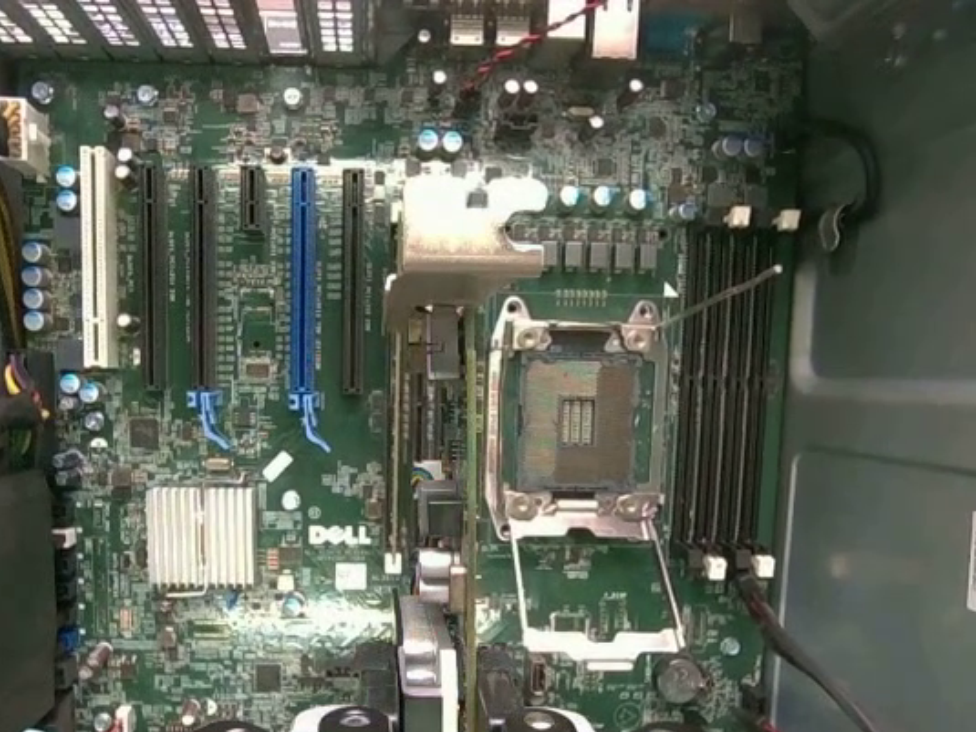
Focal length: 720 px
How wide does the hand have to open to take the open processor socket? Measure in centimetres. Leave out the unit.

7.6

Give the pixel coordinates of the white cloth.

Not in this picture.

